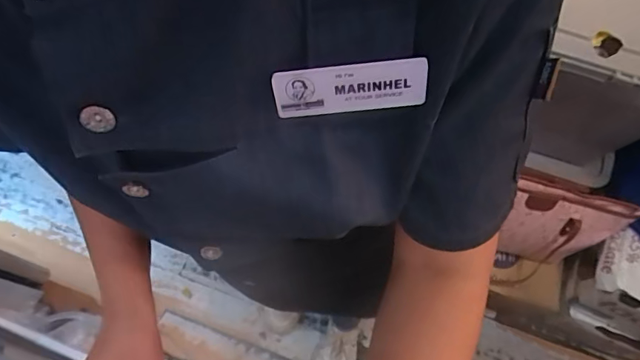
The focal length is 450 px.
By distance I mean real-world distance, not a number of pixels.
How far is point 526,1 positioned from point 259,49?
120mm

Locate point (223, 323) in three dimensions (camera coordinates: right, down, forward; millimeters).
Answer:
(-263, 389, 1217)

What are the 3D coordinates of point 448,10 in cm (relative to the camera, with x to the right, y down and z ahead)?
(5.7, -7.5, 19.9)

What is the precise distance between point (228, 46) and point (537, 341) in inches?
51.99

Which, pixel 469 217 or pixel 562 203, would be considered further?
pixel 562 203

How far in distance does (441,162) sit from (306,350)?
108.6 centimetres

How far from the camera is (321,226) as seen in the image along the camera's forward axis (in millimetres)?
264

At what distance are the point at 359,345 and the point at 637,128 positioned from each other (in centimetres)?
83.8

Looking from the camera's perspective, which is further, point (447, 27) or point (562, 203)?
point (562, 203)

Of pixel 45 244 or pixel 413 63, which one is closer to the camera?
pixel 413 63

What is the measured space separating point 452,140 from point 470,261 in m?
0.10

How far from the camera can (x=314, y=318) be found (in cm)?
126.5

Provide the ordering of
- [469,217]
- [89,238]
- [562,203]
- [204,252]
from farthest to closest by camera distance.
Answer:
[562,203], [89,238], [204,252], [469,217]

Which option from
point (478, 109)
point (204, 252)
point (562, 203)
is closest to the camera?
point (478, 109)

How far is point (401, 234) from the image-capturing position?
337mm

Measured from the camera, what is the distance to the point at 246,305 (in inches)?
48.68

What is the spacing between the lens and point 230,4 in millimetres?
196

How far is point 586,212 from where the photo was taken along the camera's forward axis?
3.095 feet

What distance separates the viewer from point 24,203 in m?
1.34

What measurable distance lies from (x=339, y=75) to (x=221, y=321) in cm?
112.7

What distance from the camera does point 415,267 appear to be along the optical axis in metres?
0.32

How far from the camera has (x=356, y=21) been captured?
0.690ft

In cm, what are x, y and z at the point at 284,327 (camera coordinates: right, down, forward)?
(-9.7, 40.4, 123.2)
